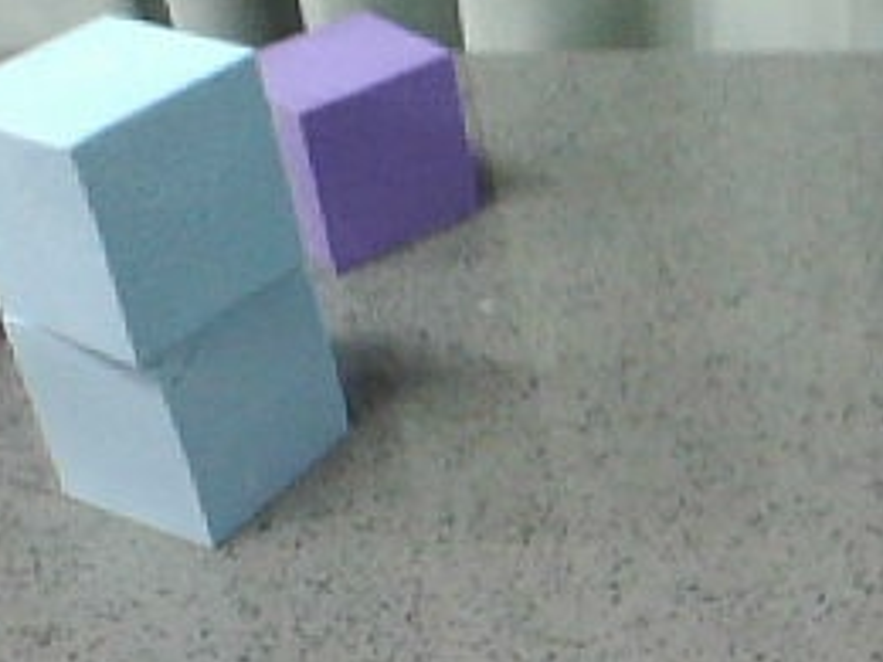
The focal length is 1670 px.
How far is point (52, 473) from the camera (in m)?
0.490
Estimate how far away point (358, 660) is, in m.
0.405
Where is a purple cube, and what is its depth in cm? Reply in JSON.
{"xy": [365, 93], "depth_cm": 54.3}
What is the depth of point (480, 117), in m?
0.649
